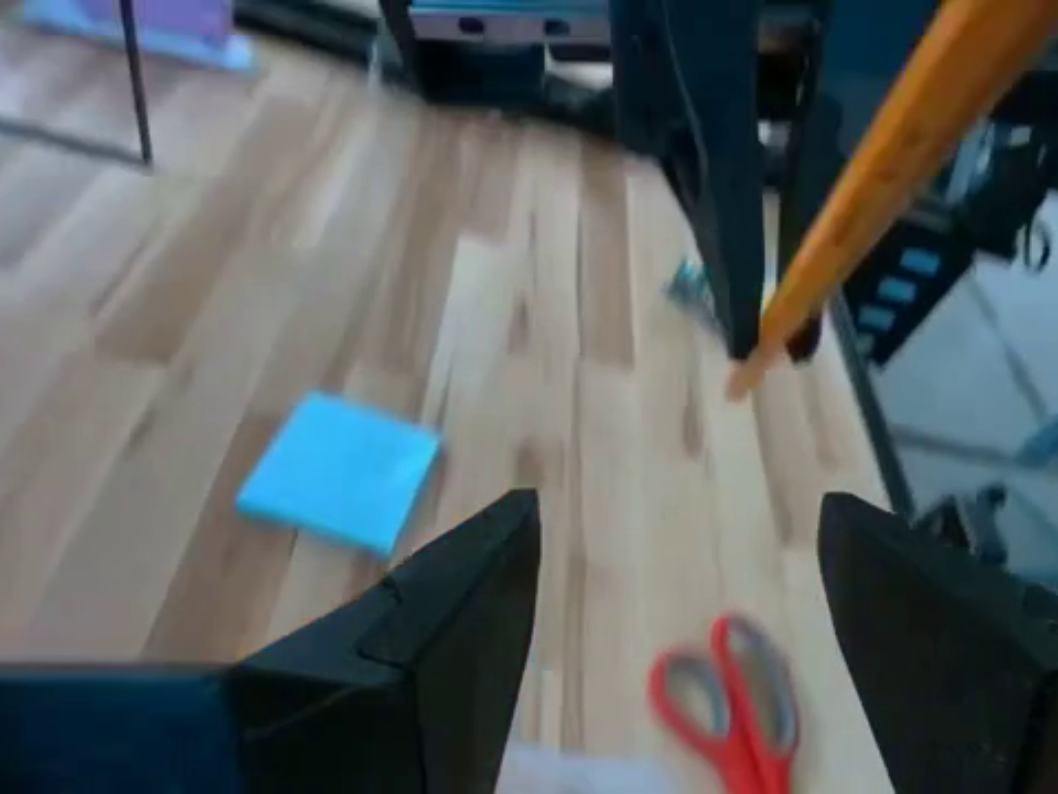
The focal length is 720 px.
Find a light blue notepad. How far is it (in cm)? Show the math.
Pixel: (342, 468)
Endpoints: (268, 445), (418, 496)
Apparent size = √((418 − 268)² + (496 − 445)²) = 158 px
Physical size ≈ 8.0 cm
Depth = focal length × physical size / apparent size = 720 × 8.0 / 158 = 36.5 cm
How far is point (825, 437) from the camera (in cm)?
51.9
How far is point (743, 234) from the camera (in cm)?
16.8
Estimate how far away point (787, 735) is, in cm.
34.9
